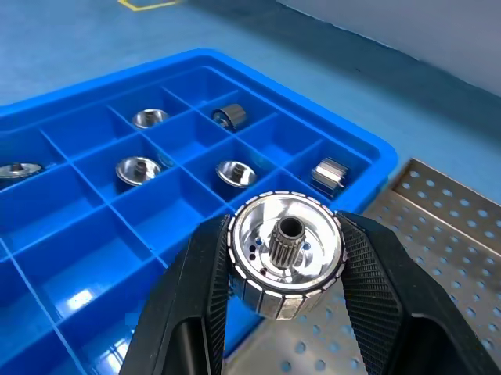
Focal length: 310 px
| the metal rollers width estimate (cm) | 3 |
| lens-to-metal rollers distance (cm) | 8 |
